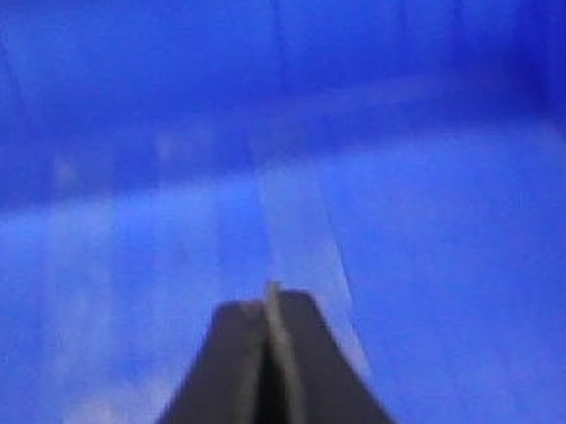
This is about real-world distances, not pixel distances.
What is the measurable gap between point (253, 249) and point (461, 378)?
111mm

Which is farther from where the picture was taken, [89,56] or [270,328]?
[89,56]

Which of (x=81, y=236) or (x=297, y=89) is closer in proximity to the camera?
(x=81, y=236)

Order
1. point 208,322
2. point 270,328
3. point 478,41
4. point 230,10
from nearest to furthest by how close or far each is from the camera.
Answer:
point 270,328 → point 208,322 → point 230,10 → point 478,41

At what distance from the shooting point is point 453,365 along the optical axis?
0.39 m

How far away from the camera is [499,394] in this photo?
377 millimetres

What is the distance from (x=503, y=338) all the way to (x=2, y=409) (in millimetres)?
206

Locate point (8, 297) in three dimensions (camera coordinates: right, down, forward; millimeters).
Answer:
(-125, 39, 435)

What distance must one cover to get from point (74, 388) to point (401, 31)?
0.753 ft

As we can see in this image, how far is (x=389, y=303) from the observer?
40.9 cm

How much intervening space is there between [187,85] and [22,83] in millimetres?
82

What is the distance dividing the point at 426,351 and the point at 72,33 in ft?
0.72

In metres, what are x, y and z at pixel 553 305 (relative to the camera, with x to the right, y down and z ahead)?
(0.111, 0.038, 0.398)

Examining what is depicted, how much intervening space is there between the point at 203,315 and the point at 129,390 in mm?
45

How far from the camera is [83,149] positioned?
0.49m

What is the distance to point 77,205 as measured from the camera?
1.534 feet

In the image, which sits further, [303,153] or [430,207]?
[303,153]

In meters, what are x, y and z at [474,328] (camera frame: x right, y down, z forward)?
(0.078, 0.047, 0.396)

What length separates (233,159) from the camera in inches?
18.74

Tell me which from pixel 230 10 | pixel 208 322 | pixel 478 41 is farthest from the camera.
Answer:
pixel 478 41

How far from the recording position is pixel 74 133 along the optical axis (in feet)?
1.61

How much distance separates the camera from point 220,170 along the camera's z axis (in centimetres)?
47.2

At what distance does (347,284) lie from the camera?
419 mm
